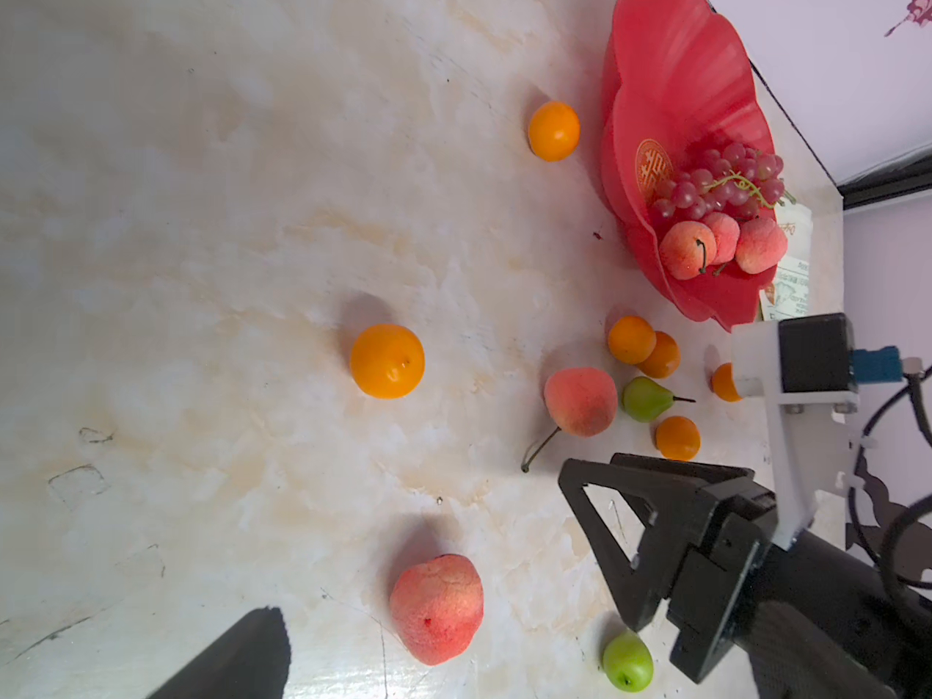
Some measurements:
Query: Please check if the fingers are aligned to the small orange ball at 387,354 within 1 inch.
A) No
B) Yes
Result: A)
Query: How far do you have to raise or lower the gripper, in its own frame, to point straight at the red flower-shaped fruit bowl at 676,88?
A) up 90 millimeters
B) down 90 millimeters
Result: A)
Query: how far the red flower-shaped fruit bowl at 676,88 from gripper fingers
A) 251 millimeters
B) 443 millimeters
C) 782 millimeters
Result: B)
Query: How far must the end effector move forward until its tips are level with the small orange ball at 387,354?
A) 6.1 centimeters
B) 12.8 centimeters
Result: B)
